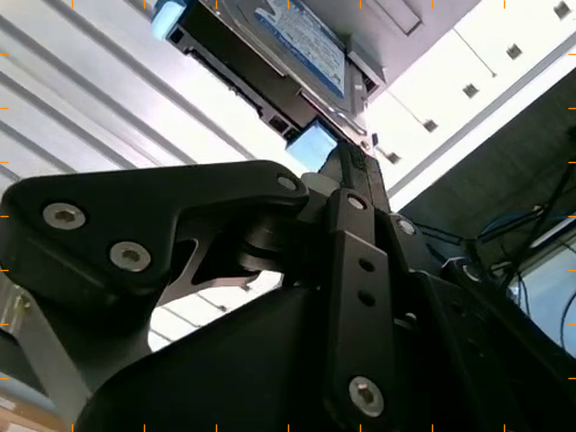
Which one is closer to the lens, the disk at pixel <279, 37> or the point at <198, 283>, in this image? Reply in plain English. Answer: The point at <198, 283> sits closer.
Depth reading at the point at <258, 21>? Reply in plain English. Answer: The point at <258, 21> sits about 0.205 m away.
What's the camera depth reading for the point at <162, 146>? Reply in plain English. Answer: Close to 0.387 m.
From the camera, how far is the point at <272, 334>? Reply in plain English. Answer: Maybe 0.080 m.
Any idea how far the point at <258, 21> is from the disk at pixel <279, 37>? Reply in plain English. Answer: It's about 0.013 m.
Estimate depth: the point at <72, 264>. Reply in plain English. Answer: Somewhere near 0.074 m.
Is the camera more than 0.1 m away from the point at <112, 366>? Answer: No
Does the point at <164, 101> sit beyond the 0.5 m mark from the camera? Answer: No
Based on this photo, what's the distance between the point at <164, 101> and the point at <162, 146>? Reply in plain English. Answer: approx 0.039 m
